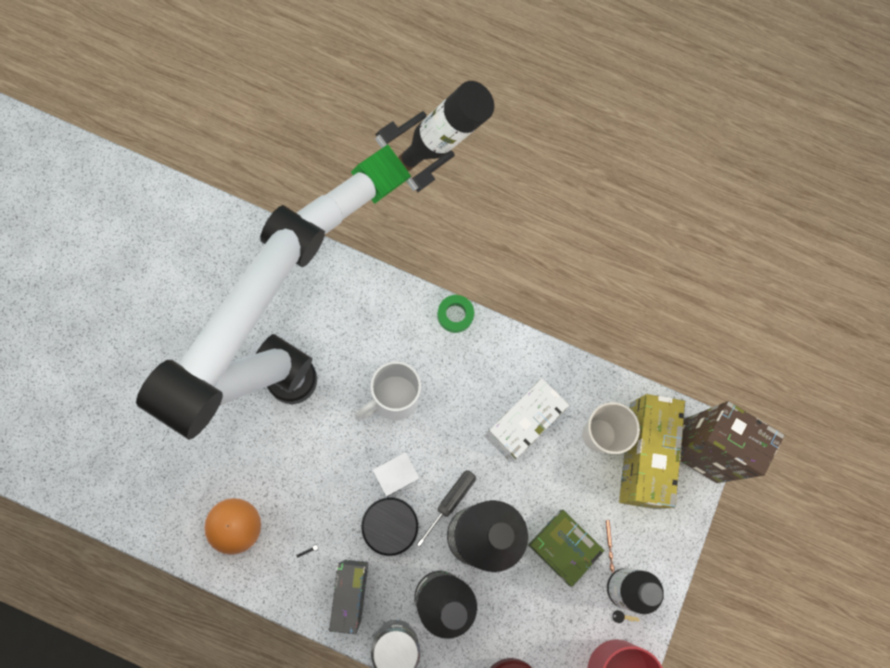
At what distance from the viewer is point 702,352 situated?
2099mm

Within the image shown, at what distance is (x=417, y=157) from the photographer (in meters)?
1.291

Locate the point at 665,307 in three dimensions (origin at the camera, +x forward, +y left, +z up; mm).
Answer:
(2121, -561, 67)

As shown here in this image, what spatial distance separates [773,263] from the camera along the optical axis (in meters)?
2.168

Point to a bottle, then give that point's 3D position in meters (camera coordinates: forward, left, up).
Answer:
[450,123], at (1.171, -0.007, 0.295)

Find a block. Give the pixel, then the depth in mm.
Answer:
(396, 474), 1250 mm

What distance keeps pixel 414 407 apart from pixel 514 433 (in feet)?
0.517

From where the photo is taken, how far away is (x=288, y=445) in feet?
4.207

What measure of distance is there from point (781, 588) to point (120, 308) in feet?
5.250

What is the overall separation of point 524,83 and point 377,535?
1.443 m

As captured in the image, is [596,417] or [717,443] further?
[596,417]

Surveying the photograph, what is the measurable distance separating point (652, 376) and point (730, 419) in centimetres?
93.1

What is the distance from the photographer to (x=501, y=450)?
50.34 inches

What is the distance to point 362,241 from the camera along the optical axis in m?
2.113

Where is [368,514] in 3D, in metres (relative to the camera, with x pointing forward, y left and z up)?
(1.231, 0.113, -0.267)

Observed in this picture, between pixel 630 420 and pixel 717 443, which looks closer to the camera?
pixel 717 443

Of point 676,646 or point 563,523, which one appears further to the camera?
point 676,646

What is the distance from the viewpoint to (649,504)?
1.222m

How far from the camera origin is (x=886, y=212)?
87.46 inches
